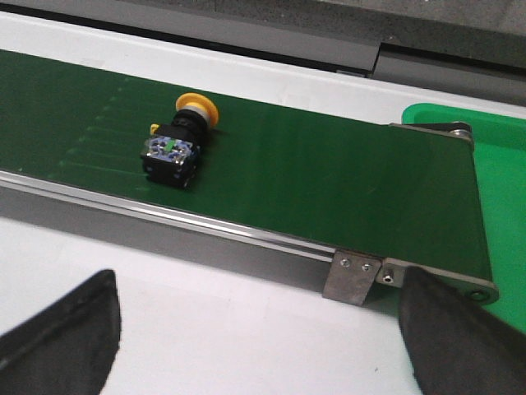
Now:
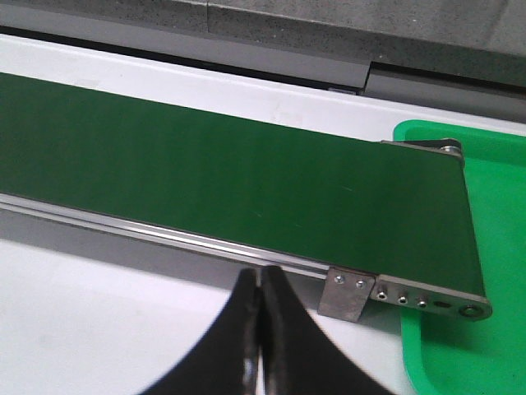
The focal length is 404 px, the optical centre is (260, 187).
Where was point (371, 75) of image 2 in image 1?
[381, 57]
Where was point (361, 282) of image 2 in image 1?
[367, 265]
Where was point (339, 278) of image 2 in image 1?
[345, 261]
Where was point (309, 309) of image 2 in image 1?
[314, 292]
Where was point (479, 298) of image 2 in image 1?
[486, 282]
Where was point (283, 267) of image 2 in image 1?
[288, 250]
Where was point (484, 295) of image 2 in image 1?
[491, 280]
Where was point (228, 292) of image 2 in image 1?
[233, 274]
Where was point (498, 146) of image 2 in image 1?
[509, 131]
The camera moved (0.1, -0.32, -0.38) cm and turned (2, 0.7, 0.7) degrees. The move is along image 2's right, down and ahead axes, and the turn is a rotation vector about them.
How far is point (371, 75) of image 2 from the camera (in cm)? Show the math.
Match in image 1: (381, 57)
Lens distortion: small
Without the rotation = (381, 57) rotated by (-2, -0.7, -0.7) degrees = (373, 71)
Disparity in y = 71 − 75 = -4 px, too small to triangulate
Depth by eye ≈ 54.9 cm
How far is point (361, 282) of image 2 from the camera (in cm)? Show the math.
Match in image 1: (367, 265)
Lens distortion: small
Without the rotation = (367, 265) rotated by (-2, -0.7, -0.7) degrees = (364, 278)
Disparity in y = 278 − 282 = -4 px, too small to triangulate
Depth by eye ≈ 29.4 cm
